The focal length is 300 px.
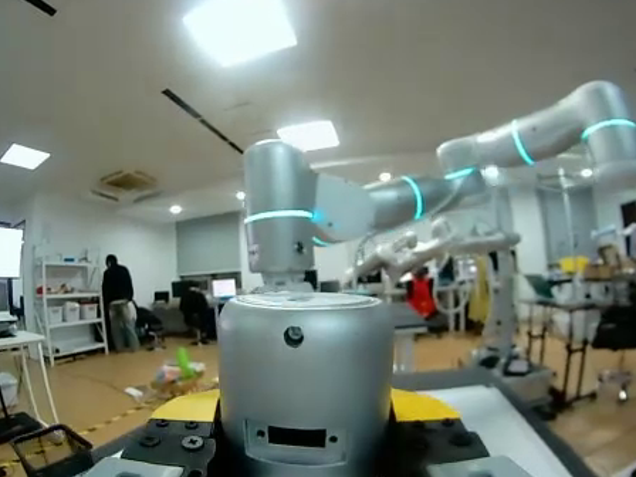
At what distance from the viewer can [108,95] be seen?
1907 mm

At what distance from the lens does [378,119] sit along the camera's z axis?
3.026 metres

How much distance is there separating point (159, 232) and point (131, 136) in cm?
342.7

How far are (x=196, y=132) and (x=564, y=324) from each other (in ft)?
15.911

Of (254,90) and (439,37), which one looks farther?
(254,90)

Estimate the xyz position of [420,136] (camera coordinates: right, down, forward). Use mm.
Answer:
(1250, -1254, 3384)

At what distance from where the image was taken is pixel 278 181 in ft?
1.355

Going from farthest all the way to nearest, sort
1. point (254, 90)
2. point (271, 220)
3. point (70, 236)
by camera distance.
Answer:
point (70, 236) → point (254, 90) → point (271, 220)

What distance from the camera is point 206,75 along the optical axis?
6.738 feet

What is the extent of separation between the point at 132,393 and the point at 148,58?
2910mm

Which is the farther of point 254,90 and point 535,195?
point 535,195

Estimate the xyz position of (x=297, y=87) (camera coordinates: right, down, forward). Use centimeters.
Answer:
(-17.1, -132.6, 239.3)

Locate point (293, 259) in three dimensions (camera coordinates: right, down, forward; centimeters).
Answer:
(-3.4, 2.8, 41.2)

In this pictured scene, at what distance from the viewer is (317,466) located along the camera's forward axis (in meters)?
0.062

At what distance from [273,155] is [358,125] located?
2996 mm

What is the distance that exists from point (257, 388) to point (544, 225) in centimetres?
594.6

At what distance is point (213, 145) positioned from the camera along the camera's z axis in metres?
3.251

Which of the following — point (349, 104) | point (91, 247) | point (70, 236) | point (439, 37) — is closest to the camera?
point (439, 37)

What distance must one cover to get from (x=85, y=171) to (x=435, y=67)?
4.189 meters

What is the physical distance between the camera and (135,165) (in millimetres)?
3310

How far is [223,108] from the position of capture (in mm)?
2561

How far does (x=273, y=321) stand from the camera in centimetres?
7.0

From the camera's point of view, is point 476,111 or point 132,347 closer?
point 476,111
